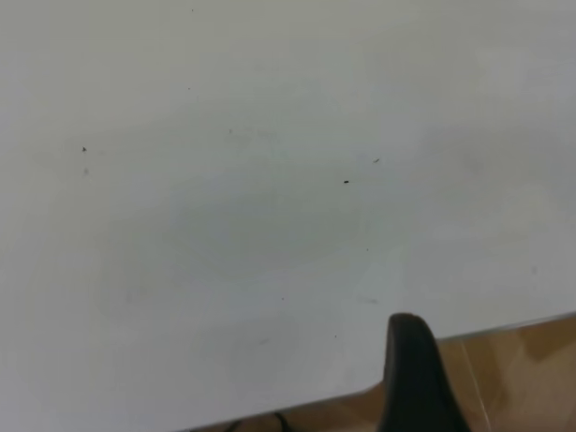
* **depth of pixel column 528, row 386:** 43.4 centimetres
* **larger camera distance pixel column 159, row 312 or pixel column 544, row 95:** Pixel column 544, row 95
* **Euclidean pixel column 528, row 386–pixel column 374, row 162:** 20.8 centimetres
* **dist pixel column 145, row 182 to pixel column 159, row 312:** 10.6 centimetres
